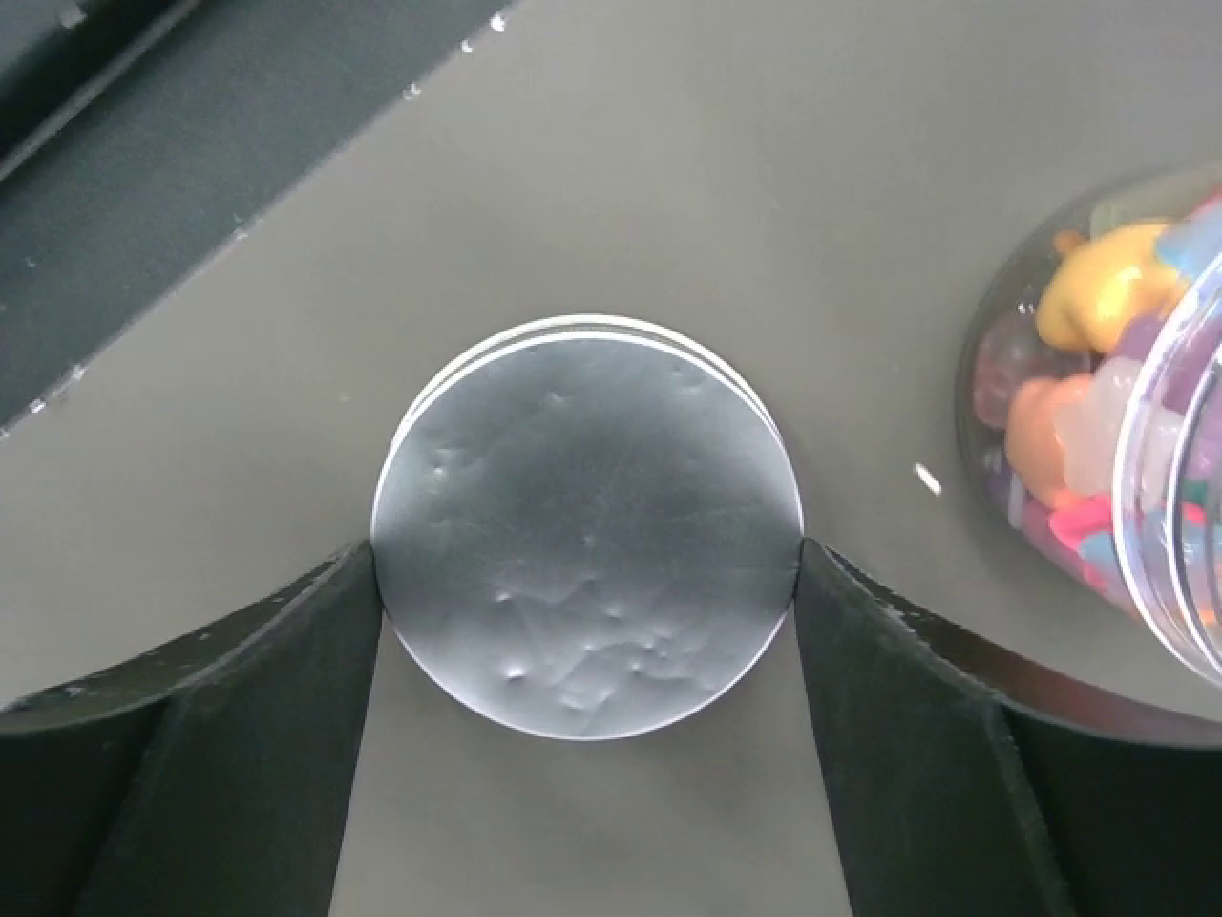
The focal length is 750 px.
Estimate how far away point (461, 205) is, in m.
0.137
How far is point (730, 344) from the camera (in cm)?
14.5
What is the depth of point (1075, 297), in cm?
11.9
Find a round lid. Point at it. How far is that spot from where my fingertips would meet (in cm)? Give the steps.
Where the fingertips would meet: at (592, 566), depth ≈ 14.9 cm
Round lid: at (587, 511), depth ≈ 13.3 cm
Forward = object depth - fingertip depth = 13.3 - 14.9 = -1.6 cm
Right of the fingertips ≈ -0.1 cm
Down from the fingertips ≈ -1.2 cm
Straight-line distance = √(forward² + right² + down²) = √((-1.6)² + (-0.1)² + (-1.2)²) = 2.0 cm
